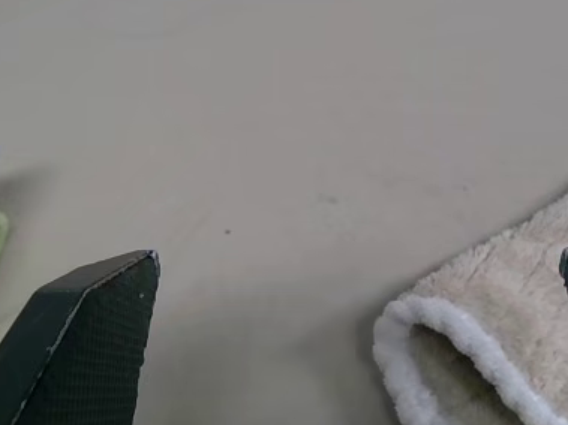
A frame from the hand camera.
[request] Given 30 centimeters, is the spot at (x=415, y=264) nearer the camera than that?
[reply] yes
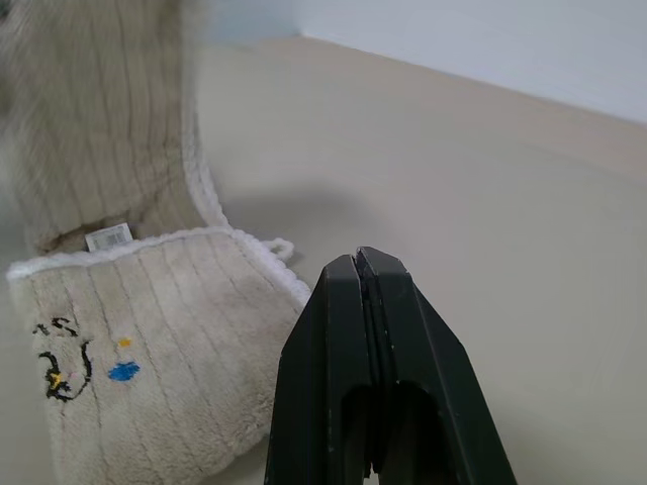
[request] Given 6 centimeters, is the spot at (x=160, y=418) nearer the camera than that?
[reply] no
